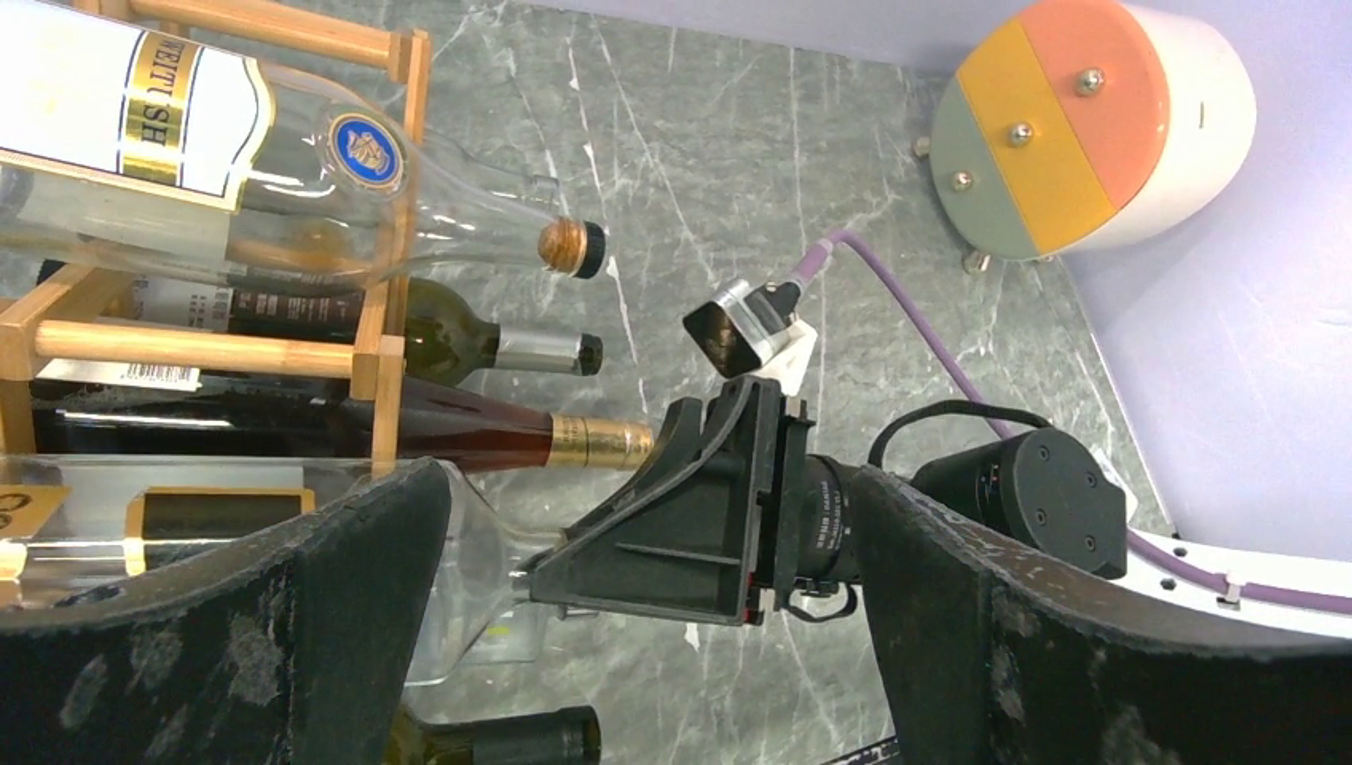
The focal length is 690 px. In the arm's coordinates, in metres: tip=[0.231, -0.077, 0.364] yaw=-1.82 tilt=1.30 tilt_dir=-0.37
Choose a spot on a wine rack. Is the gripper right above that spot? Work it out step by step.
Wine rack: pixel (48, 330)
Going straight down, the gripper lands at: (445, 598)
Error right in the picture ~ -0.160 m
Error up in the picture ~ 0.058 m
Picture right, in the arm's axes = (cos(yaw), sin(yaw)) = (cos(-1.82), sin(-1.82)) = (-0.247, -0.969)
Picture up, in the arm's axes = (-sin(yaw), cos(yaw)) = (0.969, -0.247)
Move = error right * picture right + error up * picture up = -0.160 * (-0.247, -0.969) + 0.058 * (0.969, -0.247) = (0.096, 0.141) m
New position = tip + move = (0.231, -0.077) + (0.096, 0.141) = (0.327, 0.064) m
Length of the move = sqrt(0.096**2 + 0.141**2) = 0.171 m
Lined up (within 0.02 m)? 0.171 >= 0.02, so no
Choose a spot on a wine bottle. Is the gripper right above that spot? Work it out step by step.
Wine bottle: pixel (190, 152)
Going straight down, the gripper lands at: (445, 598)
Error right in the picture ~ -0.128 m
Error up in the picture ~ 0.114 m
Picture right, in the arm's axes = (cos(yaw), sin(yaw)) = (cos(-1.82), sin(-1.82)) = (-0.247, -0.969)
Picture up, in the arm's axes = (-sin(yaw), cos(yaw)) = (0.969, -0.247)
Move = error right * picture right + error up * picture up = -0.128 * (-0.247, -0.969) + 0.114 * (0.969, -0.247) = (0.142, 0.096) m
New position = tip + move = (0.231, -0.077) + (0.142, 0.096) = (0.373, 0.019) m
Length of the move = sqrt(0.142**2 + 0.096**2) = 0.171 m
Lined up (within 0.02 m)? 0.171 >= 0.02, so no
